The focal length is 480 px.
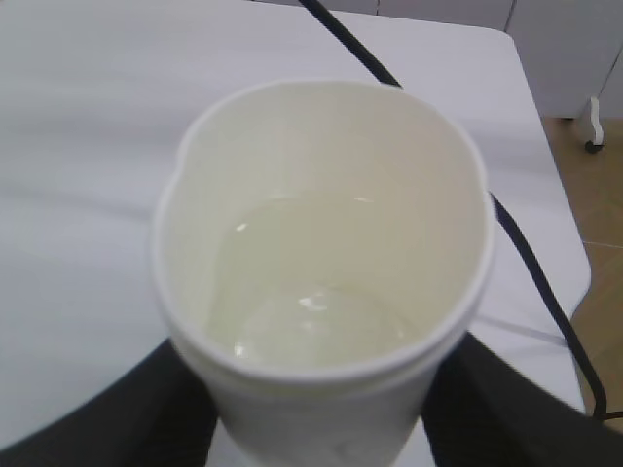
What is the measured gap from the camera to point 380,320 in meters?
0.143

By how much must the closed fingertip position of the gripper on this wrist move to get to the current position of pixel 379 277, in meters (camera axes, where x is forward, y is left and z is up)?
(0.022, -0.018, 0.014)

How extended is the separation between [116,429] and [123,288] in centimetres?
19.7

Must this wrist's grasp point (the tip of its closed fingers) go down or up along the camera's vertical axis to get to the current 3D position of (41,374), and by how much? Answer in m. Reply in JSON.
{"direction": "down", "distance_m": 0.038}

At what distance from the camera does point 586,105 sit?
1.548 m

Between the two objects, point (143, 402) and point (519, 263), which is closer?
point (143, 402)

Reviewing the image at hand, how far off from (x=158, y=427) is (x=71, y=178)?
0.944ft

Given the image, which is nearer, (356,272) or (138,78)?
(356,272)

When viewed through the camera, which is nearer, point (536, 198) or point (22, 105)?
point (536, 198)

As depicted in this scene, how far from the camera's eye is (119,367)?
0.719 ft

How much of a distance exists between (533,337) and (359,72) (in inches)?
11.70

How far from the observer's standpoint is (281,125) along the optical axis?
11.7 cm

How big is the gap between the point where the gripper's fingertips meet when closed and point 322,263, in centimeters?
3.0

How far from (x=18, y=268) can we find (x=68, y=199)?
0.057 m

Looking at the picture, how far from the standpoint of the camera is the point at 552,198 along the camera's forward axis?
328mm

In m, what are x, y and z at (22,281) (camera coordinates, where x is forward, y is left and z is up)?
(0.254, 0.151, -0.034)

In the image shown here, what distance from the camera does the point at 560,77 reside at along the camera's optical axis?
59.00 inches

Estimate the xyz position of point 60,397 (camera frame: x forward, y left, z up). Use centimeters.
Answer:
(20.7, 10.8, -7.7)

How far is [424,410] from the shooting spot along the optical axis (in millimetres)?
108

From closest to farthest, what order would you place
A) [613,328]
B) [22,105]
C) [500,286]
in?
[500,286] < [22,105] < [613,328]

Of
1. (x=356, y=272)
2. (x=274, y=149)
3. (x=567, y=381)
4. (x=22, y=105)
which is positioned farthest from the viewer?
(x=22, y=105)

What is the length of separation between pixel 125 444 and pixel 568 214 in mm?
319

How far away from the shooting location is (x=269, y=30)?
51.9 cm

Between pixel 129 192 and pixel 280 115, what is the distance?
8.85 inches

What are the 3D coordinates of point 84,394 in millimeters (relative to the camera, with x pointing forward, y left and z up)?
(209, 98, -77)

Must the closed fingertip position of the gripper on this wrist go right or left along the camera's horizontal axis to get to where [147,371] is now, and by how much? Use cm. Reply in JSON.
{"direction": "left", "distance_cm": 3.2}

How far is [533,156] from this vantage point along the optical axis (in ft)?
1.199
